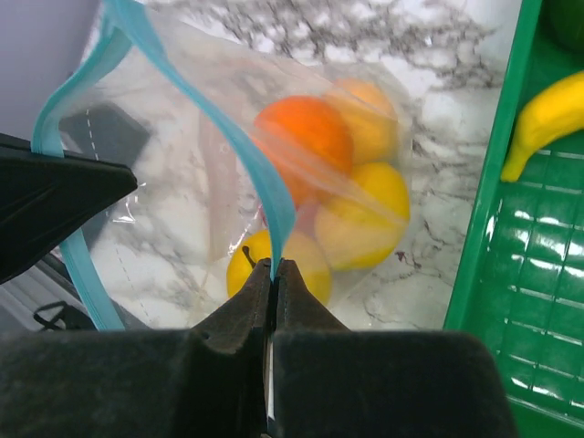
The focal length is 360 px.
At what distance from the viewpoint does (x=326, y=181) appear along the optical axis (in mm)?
264

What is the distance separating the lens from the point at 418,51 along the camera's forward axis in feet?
1.071

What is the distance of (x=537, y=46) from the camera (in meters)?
0.283

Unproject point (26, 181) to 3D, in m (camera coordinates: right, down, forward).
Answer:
(-0.119, -0.018, 0.157)

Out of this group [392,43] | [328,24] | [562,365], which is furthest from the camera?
[328,24]

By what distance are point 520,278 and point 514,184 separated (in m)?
0.076

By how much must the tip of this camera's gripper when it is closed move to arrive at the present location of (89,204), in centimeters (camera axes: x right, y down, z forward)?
(-10.0, -2.8, 3.4)

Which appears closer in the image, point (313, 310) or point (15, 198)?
point (313, 310)

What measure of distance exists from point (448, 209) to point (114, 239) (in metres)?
0.409

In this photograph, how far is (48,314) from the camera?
20.18 inches

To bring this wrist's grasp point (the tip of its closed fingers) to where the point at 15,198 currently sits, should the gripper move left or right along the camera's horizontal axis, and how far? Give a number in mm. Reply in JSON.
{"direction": "left", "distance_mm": 118}

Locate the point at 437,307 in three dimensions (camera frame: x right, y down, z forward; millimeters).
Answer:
(124, 74, 309)

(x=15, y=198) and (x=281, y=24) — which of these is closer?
(x=15, y=198)

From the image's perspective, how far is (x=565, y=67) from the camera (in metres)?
0.276

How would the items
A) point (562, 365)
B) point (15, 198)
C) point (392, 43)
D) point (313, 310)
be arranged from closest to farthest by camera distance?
1. point (313, 310)
2. point (15, 198)
3. point (562, 365)
4. point (392, 43)

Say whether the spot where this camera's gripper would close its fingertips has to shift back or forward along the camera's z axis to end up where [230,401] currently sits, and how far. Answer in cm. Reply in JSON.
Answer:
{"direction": "back", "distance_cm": 9.5}

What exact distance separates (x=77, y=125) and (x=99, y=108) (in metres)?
0.050

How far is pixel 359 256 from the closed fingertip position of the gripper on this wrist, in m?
0.153

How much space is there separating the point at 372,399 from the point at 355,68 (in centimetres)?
36.4

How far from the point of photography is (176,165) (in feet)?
1.428

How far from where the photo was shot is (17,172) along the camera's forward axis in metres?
0.153

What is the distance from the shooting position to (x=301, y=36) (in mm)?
375

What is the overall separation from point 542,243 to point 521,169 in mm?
61

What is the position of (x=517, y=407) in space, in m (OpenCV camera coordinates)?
(0.172, 0.144, 0.273)

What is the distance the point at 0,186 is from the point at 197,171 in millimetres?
274

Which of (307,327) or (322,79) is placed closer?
(307,327)

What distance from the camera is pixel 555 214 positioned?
274 millimetres
